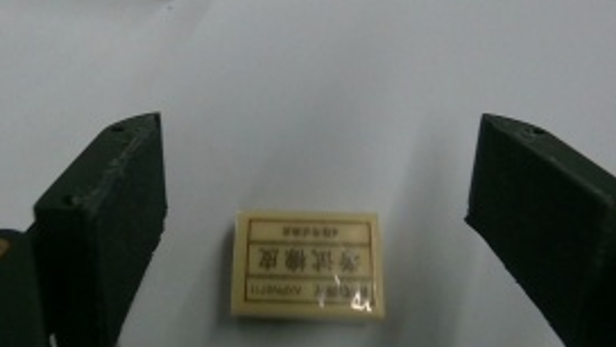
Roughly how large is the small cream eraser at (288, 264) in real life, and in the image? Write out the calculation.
Physical size ≈ 3.2 cm
Edges: (234, 264), (379, 264)
Size in pixels = 379 − 234 = 145 px
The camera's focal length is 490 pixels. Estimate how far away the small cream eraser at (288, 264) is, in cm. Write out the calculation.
Depth = focal length × physical size ÷ size in pixels = 490 × 3.2 ÷ 145 = 10.8 cm
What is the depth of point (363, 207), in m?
0.127
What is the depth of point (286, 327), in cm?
11.4
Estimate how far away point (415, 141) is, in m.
0.135
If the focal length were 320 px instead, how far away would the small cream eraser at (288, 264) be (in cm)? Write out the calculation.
Depth = focal length × physical size ÷ size in pixels = 320 × 3.2 ÷ 145 = 7.1 cm
